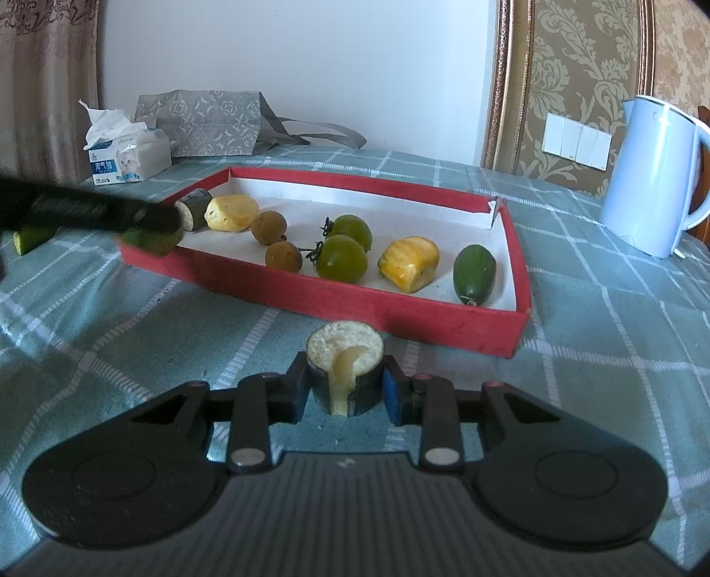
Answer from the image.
From the lens, the green checked cloth is about 17.6cm away.
A grasp on the yellow chunk near [410, 261] requires a jaw opening of about 3.9cm.
The distance of the yellow chunk near [410, 261] from the red tray near [482, 329] is about 7.4cm.
